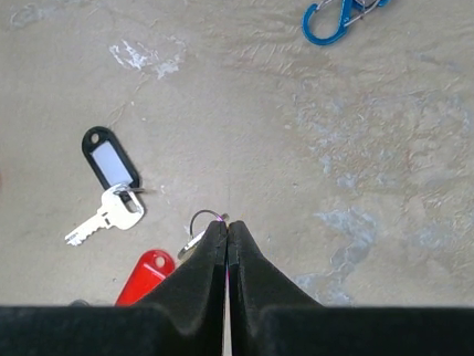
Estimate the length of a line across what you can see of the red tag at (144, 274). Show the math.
Actual size: about 4.0 cm
Edges: (117, 298), (168, 254)
Apparent size = sqrt((168 - 117)^2 + (298 - 254)^2) = 67 px
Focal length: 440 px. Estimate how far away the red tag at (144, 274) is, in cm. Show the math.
Distance = focal length * actual size / apparent size = 440 * 4.0 / 67 = 26.3 cm
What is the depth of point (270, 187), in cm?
23.5
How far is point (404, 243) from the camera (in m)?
0.219
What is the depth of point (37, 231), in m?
0.263
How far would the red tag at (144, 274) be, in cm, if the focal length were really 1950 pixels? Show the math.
Distance = focal length * actual size / apparent size = 1950 * 4.0 / 67 = 116.4 cm
